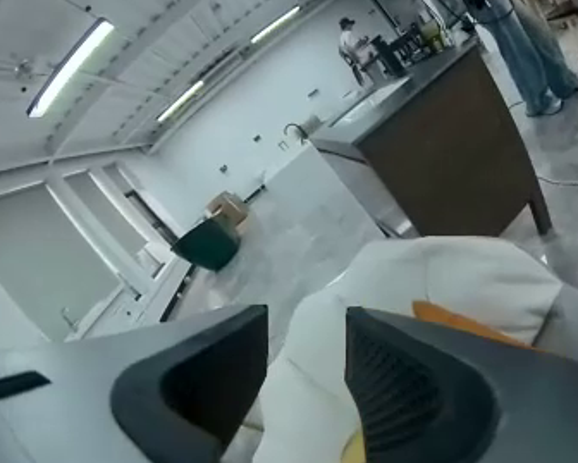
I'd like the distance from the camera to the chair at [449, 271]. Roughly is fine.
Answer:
0.4 m
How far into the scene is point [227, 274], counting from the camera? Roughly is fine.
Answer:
3.3 m
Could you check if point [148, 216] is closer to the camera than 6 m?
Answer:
Yes
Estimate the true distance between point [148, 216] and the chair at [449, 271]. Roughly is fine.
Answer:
5.4 m
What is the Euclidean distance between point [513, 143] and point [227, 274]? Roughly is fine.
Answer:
3.2 m
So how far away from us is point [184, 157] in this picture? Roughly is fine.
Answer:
4.7 m
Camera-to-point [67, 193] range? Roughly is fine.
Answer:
3.2 m
